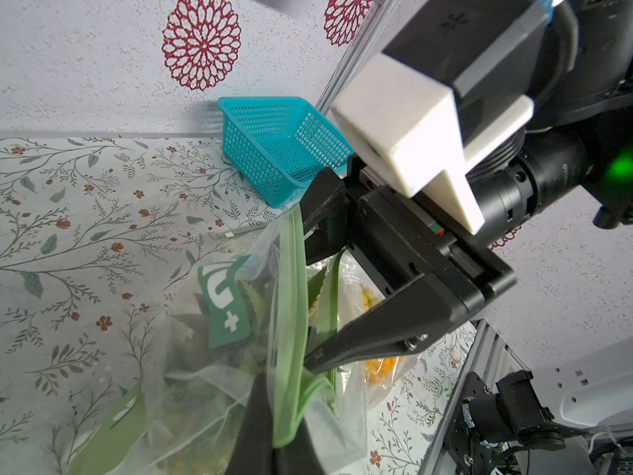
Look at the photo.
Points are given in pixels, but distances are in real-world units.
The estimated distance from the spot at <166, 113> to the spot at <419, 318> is 24 in.
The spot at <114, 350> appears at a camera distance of 11 in.
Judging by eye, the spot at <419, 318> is 5 in from the camera.
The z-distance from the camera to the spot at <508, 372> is 28 in.
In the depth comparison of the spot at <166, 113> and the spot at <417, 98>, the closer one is the spot at <417, 98>.
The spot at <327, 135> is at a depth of 31 in.
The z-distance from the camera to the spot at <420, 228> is 5 in.
